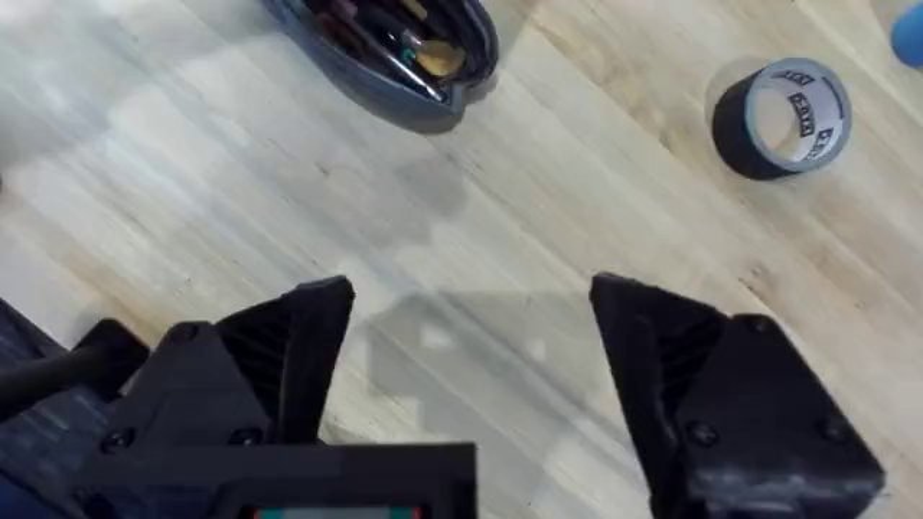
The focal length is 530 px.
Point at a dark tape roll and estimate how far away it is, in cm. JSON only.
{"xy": [799, 78], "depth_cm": 44.3}
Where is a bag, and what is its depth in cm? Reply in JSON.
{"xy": [332, 26], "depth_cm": 40.4}
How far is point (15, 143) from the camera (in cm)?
41.3
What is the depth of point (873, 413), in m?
0.479
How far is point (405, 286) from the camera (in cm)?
44.1
